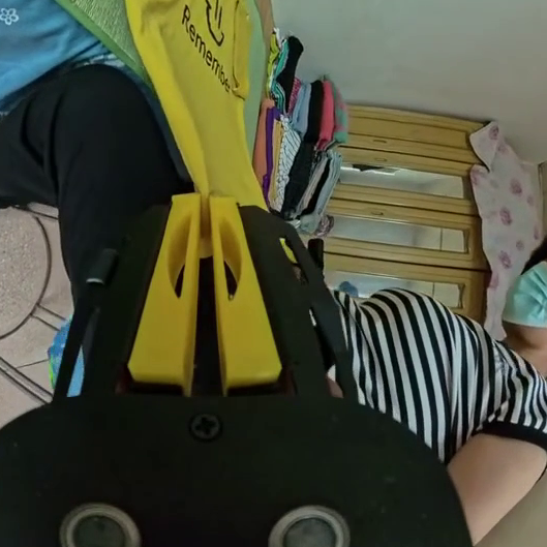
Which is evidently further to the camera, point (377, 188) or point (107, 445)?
point (377, 188)

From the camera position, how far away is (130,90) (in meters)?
0.220

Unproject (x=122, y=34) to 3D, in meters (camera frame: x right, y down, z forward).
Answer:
(-0.140, -0.232, 0.192)

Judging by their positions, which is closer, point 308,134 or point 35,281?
point 35,281

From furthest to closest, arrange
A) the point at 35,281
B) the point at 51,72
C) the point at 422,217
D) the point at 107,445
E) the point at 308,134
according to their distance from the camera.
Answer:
the point at 422,217 > the point at 308,134 > the point at 35,281 > the point at 51,72 > the point at 107,445

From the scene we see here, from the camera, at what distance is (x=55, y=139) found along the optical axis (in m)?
0.196

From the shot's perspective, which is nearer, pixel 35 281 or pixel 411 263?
pixel 35 281

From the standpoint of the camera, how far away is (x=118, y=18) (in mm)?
178

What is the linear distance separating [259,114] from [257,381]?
0.983m

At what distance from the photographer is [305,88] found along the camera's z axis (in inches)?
49.59

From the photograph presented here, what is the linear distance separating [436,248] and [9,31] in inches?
73.32

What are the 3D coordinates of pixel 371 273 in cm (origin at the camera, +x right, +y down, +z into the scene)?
(54.1, 1.4, 159.7)

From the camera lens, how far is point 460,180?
155.8cm

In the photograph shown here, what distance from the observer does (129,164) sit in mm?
223

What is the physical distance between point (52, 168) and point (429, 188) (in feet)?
5.938

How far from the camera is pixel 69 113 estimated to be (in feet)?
0.620

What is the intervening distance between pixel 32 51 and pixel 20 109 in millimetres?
70

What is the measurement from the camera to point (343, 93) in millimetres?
1480

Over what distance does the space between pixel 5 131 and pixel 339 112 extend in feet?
4.680

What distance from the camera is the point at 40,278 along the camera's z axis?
0.622 meters

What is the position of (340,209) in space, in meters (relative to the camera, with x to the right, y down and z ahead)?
(0.379, -0.339, 1.583)

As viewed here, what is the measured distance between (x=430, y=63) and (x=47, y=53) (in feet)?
5.309

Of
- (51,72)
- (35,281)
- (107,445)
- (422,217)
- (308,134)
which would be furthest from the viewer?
(422,217)
